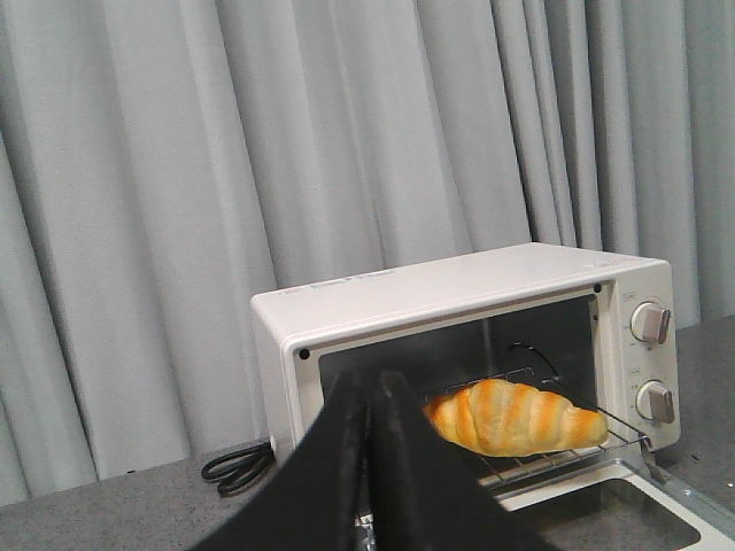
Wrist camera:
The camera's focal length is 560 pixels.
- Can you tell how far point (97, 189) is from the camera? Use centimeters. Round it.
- 64 centimeters.
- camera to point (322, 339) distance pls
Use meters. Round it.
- 0.42 meters.
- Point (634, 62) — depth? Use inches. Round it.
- 35 inches.
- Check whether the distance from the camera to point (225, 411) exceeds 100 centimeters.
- No.
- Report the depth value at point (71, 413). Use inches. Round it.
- 26 inches.
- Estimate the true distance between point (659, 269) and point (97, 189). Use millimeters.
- 584 millimeters.
